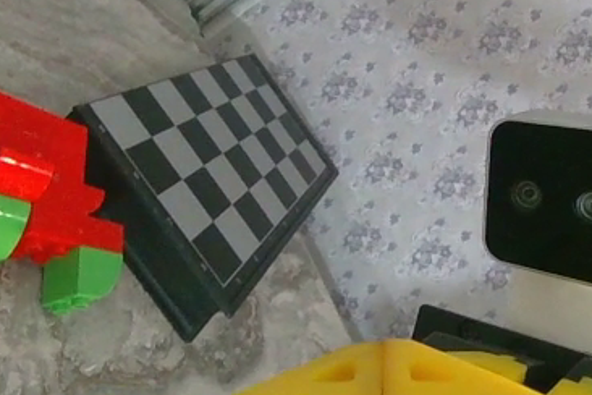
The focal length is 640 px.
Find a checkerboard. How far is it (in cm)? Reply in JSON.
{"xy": [204, 157], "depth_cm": 53.2}
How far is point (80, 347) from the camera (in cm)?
37.5
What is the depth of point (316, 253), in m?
0.77
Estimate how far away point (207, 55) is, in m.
0.75
